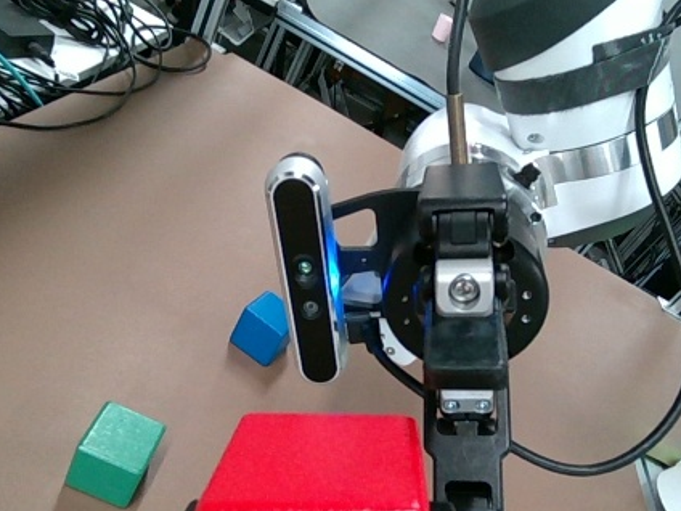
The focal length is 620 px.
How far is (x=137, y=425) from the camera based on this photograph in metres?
0.481

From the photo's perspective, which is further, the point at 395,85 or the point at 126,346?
the point at 395,85

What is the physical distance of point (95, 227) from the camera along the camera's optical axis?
2.401 ft

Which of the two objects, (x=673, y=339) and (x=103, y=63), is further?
(x=673, y=339)

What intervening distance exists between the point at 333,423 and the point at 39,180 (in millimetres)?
697

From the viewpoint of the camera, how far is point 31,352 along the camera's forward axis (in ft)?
1.832

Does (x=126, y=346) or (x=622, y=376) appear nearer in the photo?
(x=126, y=346)

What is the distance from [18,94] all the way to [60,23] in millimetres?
263

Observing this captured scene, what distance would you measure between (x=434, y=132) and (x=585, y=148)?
0.089 metres

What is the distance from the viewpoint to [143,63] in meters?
1.132

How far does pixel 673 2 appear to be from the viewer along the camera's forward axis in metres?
0.358

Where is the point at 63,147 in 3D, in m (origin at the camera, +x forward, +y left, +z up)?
(0.833, 0.362, 0.140)

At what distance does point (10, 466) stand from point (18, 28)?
0.736 meters

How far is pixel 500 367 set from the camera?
0.702 feet

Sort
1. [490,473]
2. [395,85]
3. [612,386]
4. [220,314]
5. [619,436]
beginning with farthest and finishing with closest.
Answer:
[395,85] > [612,386] > [619,436] > [220,314] > [490,473]

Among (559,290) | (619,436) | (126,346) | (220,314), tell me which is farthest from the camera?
(559,290)

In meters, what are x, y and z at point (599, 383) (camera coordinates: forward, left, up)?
(0.998, -0.428, -0.211)

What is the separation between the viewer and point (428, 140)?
1.252ft

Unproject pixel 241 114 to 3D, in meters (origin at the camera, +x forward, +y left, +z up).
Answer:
(1.161, 0.179, 0.254)

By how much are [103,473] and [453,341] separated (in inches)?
13.42

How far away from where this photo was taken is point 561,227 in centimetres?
37.9

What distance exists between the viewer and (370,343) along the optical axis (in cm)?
31.8

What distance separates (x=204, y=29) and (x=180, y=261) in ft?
2.507
